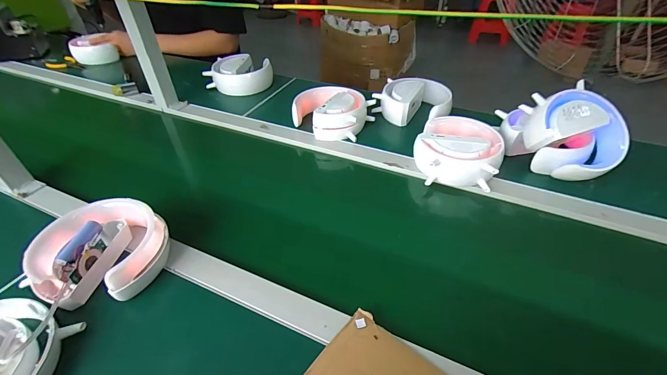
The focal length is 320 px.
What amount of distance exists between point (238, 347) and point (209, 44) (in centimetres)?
100.8

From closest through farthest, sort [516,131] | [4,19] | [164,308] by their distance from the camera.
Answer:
1. [164,308]
2. [516,131]
3. [4,19]

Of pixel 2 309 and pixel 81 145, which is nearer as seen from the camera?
pixel 2 309

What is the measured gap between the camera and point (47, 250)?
394 mm

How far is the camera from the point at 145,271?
399 mm

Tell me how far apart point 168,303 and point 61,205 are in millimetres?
335

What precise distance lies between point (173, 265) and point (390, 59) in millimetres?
2068

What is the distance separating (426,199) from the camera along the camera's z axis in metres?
0.592

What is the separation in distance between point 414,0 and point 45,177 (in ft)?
7.421

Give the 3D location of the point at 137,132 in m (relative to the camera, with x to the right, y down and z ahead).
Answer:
(-0.543, -0.152, 0.894)

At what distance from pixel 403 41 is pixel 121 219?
219.1cm

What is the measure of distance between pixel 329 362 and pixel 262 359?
0.491ft

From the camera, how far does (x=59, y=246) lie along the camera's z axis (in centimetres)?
40.7

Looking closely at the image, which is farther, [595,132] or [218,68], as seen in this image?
[218,68]

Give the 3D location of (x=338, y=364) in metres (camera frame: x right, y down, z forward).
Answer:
(0.005, 0.181, 0.330)

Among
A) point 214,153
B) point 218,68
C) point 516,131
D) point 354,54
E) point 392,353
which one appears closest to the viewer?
point 392,353

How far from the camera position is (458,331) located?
0.392 m

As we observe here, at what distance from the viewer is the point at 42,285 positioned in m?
0.365

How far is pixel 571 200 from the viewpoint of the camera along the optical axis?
1.702ft

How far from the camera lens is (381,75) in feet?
7.204

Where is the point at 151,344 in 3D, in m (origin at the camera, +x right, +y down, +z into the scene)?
(-0.218, 0.189, 0.386)

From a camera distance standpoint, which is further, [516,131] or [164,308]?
[516,131]

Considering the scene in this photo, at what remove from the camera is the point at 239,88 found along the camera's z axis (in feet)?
2.746
